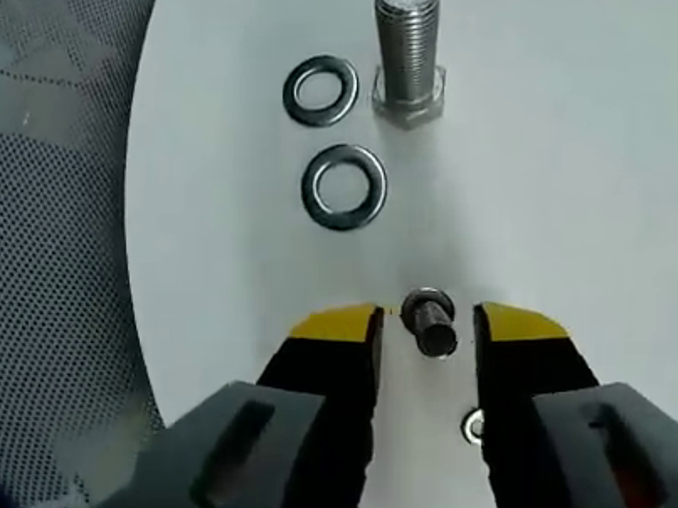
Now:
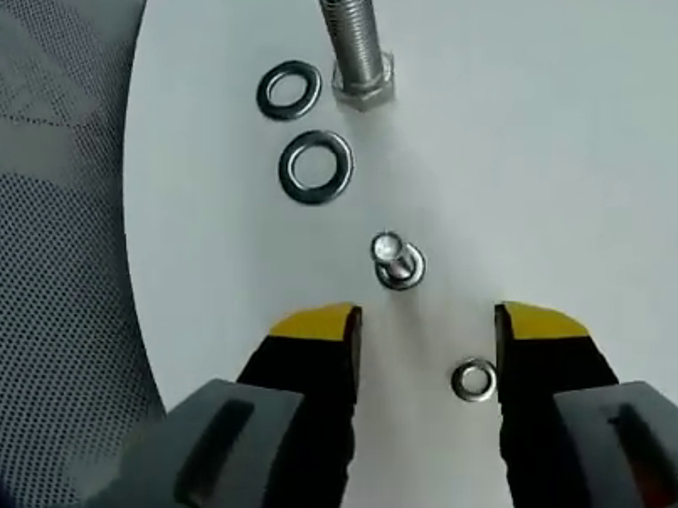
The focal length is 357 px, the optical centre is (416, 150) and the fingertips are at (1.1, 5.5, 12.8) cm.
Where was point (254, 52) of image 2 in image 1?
[284, 37]
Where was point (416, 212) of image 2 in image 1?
[452, 252]
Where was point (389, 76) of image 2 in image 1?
[439, 94]
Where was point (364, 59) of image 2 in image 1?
[417, 78]
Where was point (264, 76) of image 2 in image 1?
[293, 71]
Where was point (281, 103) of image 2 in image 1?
[310, 106]
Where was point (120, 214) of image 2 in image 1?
[120, 198]
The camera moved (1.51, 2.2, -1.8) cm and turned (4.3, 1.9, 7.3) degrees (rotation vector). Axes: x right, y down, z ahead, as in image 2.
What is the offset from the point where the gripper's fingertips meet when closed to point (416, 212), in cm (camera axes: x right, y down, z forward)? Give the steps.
Same point in image 1: (452, 252)
Lens distortion: small
Without the rotation = (452, 252) rotated by (-4.3, -1.9, -7.3) degrees = (455, 276)
Disparity in y = 276 − 212 = 64 px
Pixels from centre = 276 − 150 = 126 px
Depth = (focal length × move down − pixels from centre × move ahead) ÷ disparity = (357 × 2.2 − 126 × (-1.8)) ÷ 64 = (785.4 − (-226.8)) ÷ 64 = 1012.2 ÷ 64 = 15.8 cm
Right of the camera = (x − centre x) × depth ÷ focal length = (416 − 416) × 15.8 ÷ 357 = 0.0 cm
Down from the camera = (y − centre y) × depth ÷ focal length = (212 − 150) × 15.8 ÷ 357 = 2.7 cm
Offset = (right, down, depth) − fingertips = (0.0, 2.7, 15.8) − (1.1, 5.5, 12.8) = (-1.1, -2.8, 3.0) cm
Between the fingers? no
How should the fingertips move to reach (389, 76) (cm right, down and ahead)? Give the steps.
Same point in image 1: (439, 94)
Lens distortion: small
Without the rotation = (439, 94) rotated by (-4.3, -1.9, -7.3) degrees = (421, 119)
Disparity in y = 119 − 76 = 43 px
Pixels from centre = 119 − 150 = -31 px
Depth = (focal length × move down − pixels from centre × move ahead) ÷ disparity = (357 × 2.2 − (-31) × (-1.8)) ÷ 43 = (785.4 − 55.8) ÷ 43 = 729.6 ÷ 43 = 17.0 cm
Right of the camera = (x − centre x) × depth ÷ focal length = (389 − 416) × 17.0 ÷ 357 = -1.3 cm
Down from the camera = (y − centre y) × depth ÷ focal length = (76 − 150) × 17.0 ÷ 357 = -3.5 cm
Offset = (right, down, depth) − fingertips = (-1.3, -3.5, 17.0) − (1.1, 5.5, 12.8) = (-2.4, -9.0, 4.2) cm
Between the fingers? no
